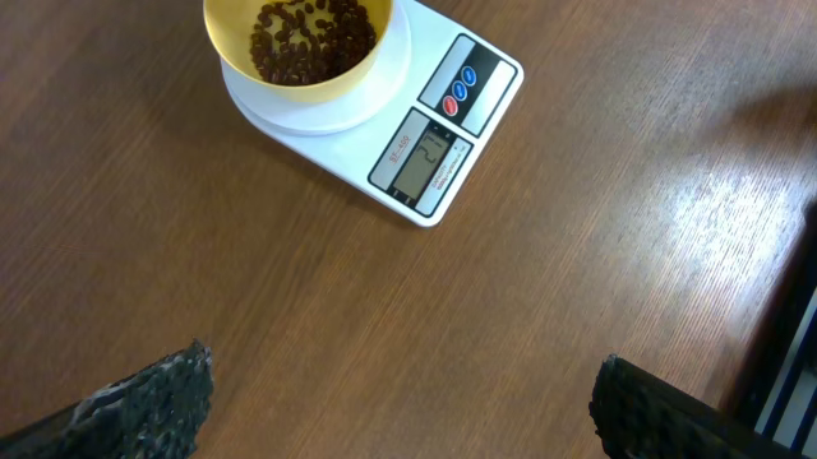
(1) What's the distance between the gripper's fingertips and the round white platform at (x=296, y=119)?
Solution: 24.5 centimeters
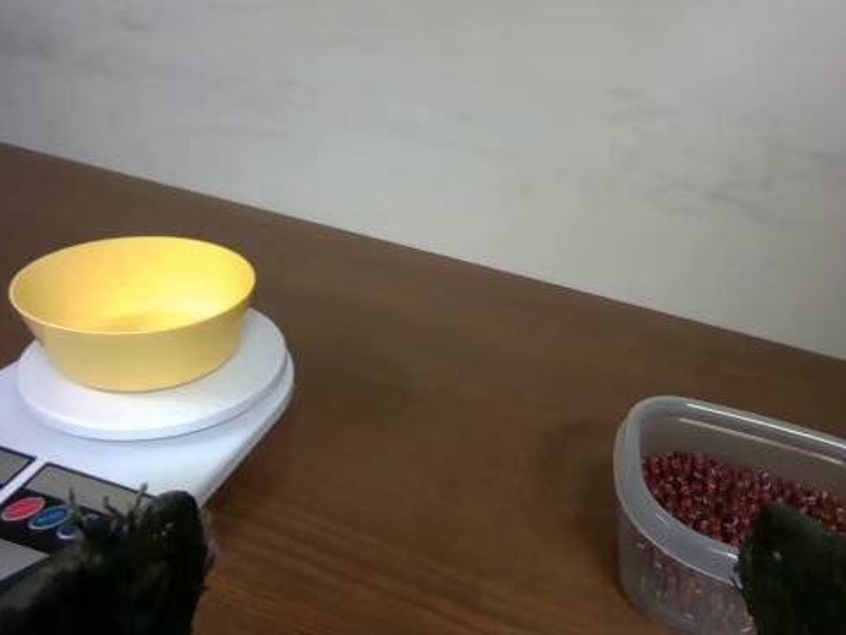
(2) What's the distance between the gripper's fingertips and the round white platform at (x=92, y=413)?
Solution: 28.1 centimeters
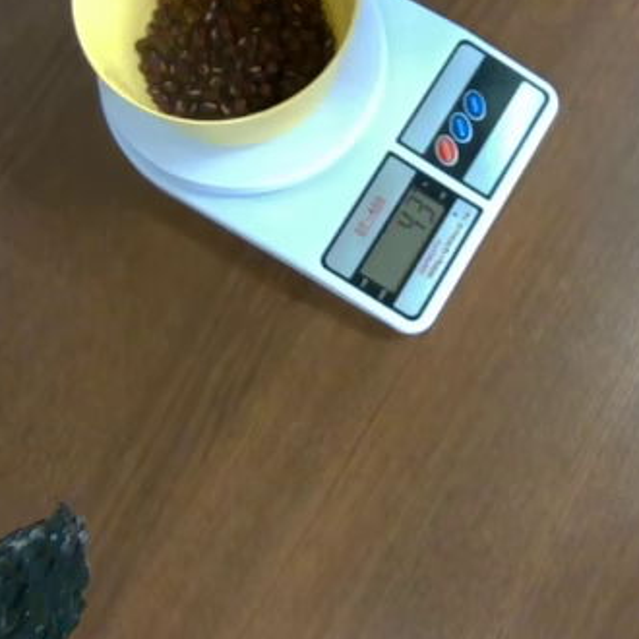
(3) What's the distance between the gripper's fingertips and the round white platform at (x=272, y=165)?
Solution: 24.0 centimeters
